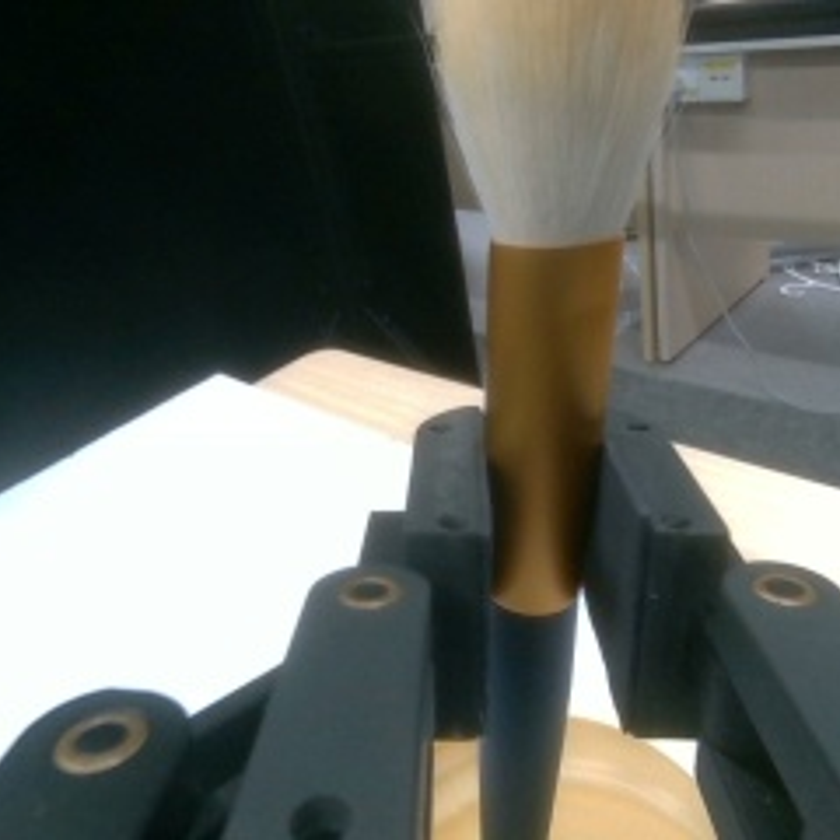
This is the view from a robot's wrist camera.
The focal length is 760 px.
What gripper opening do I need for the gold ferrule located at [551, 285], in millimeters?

14 mm

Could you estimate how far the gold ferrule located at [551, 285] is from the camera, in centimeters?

8.5 cm

